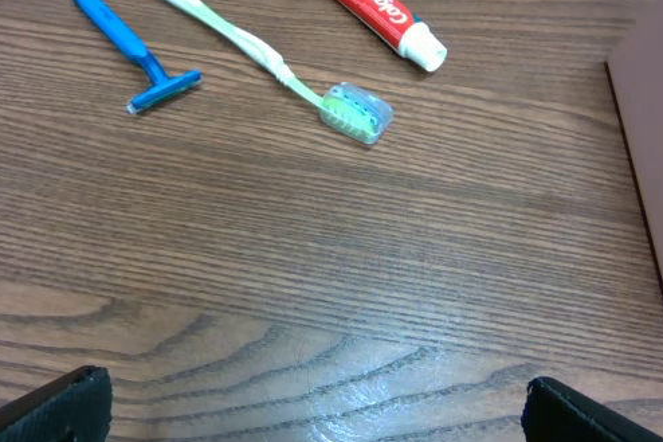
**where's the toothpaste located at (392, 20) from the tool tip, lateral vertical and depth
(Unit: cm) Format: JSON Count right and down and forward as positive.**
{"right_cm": 4.7, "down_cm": -7.5, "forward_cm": 22.2}

